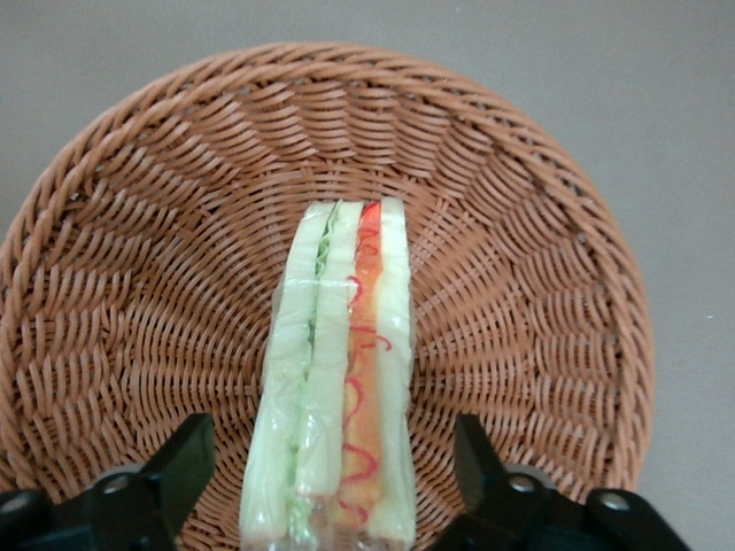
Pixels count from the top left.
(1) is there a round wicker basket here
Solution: yes
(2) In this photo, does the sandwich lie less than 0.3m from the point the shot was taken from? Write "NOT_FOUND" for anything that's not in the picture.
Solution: yes
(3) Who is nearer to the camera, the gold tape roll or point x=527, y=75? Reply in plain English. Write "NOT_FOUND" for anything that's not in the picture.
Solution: NOT_FOUND
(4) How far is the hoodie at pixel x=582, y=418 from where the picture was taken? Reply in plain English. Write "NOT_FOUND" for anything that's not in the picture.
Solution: NOT_FOUND
